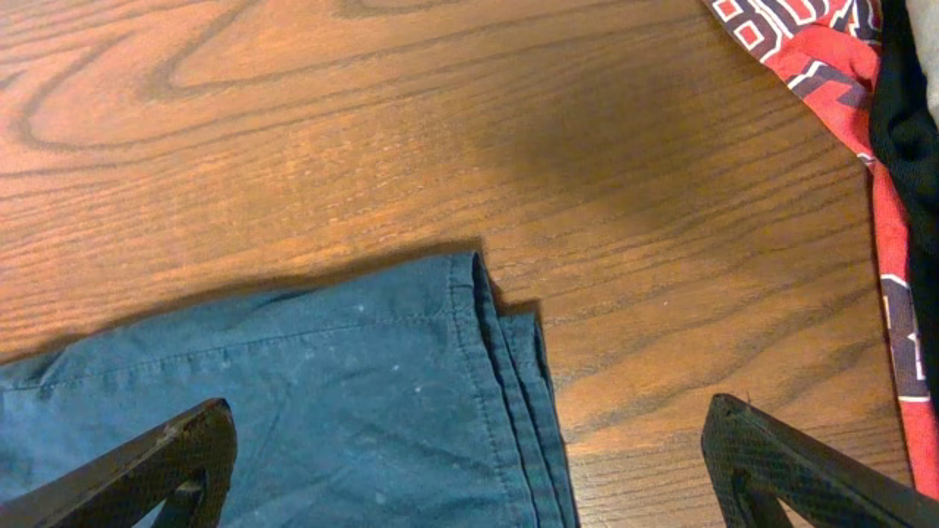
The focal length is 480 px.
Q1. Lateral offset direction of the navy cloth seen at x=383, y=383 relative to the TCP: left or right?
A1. left

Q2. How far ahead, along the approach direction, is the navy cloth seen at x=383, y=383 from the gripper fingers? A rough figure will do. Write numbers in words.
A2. five inches

